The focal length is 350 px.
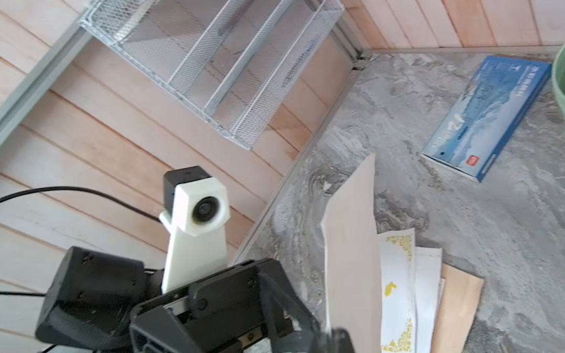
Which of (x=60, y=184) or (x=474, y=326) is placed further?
(x=60, y=184)

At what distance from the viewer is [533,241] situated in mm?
366

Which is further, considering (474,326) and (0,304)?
(0,304)

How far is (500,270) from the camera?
14.94 inches

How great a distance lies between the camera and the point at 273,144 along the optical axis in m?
0.78

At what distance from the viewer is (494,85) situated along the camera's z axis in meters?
0.48

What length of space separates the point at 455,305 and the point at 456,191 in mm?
146

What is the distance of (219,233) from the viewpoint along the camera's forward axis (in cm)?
28.1

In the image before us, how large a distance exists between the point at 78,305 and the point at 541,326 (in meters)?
0.41

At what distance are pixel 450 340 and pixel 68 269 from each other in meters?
0.37

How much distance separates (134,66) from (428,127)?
0.50 m

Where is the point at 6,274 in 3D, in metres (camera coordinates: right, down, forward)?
(-0.426, 0.141, 0.637)

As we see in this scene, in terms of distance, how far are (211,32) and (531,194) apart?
549 millimetres

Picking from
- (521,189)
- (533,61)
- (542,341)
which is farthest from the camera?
(533,61)

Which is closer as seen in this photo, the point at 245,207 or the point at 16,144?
the point at 16,144

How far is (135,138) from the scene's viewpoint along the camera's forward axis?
26.24 inches

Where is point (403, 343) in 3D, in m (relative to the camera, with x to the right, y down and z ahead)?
(0.147, 0.185, 0.417)

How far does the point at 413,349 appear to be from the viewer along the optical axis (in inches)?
15.96

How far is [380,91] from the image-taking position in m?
0.70

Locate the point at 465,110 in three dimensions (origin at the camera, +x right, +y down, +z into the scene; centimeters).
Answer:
(28.1, -9.5, 50.0)

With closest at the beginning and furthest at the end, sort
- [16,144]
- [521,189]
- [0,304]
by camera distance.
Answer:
1. [521,189]
2. [16,144]
3. [0,304]

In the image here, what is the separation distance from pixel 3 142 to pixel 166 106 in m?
0.23

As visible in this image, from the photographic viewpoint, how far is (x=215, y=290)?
0.866ft
